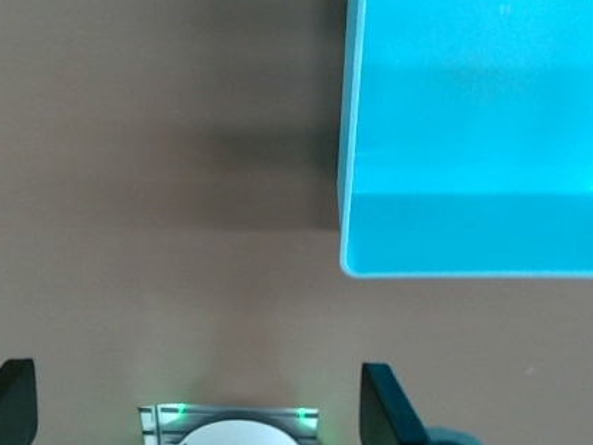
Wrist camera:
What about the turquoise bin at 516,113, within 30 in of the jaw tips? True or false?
true

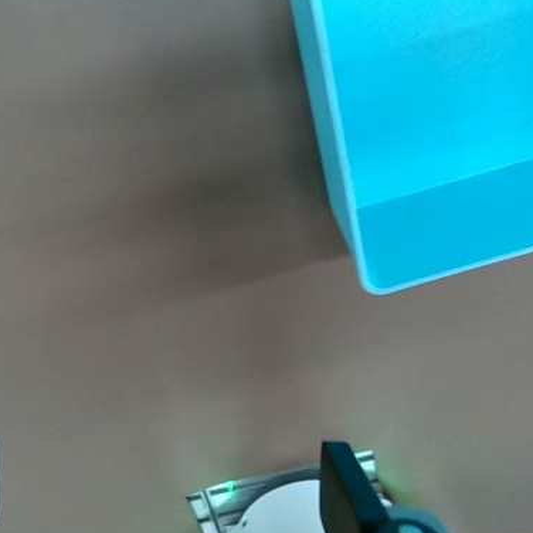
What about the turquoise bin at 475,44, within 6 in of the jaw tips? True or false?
false

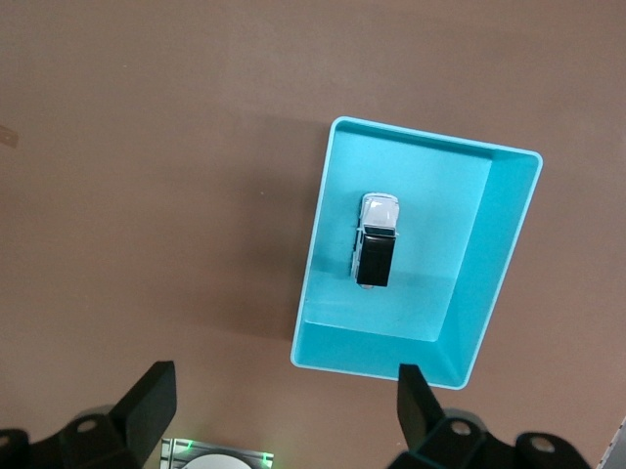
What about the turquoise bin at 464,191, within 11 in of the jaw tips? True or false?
false

